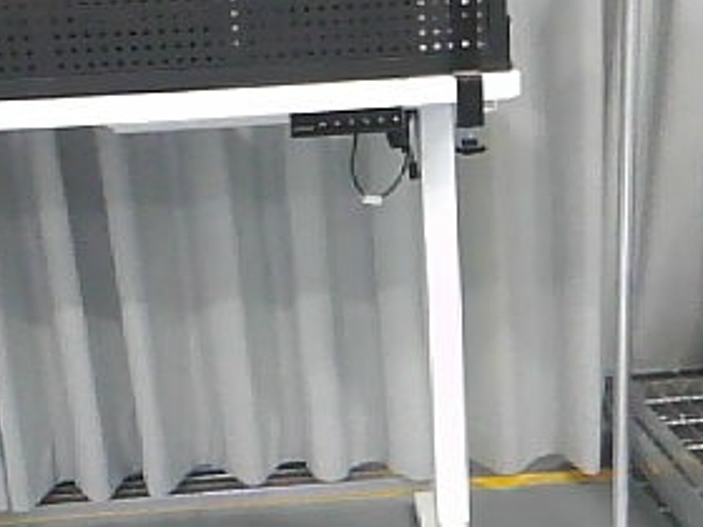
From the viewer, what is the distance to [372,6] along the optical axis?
4.606ft

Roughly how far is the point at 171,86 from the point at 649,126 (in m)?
1.137

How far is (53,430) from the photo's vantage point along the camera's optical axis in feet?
7.448

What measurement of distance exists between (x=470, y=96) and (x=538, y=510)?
103.5cm

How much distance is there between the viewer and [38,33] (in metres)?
1.386

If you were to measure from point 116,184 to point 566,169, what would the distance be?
2.499 ft

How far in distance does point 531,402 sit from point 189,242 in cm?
68.9

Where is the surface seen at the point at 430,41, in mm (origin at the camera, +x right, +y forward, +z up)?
(90, 1420, 250)

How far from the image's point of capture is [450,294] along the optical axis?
1.722 metres

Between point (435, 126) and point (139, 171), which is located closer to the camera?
point (435, 126)

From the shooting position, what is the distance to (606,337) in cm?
225.3

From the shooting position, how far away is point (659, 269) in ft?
7.775

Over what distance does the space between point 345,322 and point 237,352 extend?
0.200 meters

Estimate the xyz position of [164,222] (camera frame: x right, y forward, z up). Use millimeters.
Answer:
(-321, 2170, 70)

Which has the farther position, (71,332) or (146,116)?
(71,332)

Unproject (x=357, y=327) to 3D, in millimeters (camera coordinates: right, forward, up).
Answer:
(11, 2244, -116)

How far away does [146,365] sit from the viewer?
86.55 inches

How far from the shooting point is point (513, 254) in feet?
7.203

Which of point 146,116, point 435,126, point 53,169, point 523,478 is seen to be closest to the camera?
point 146,116

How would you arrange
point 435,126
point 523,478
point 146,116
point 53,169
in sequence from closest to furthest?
point 146,116
point 435,126
point 53,169
point 523,478

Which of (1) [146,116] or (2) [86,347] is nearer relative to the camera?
(1) [146,116]

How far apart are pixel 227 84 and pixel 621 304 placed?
27.08 inches

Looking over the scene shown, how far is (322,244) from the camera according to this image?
218.1 cm
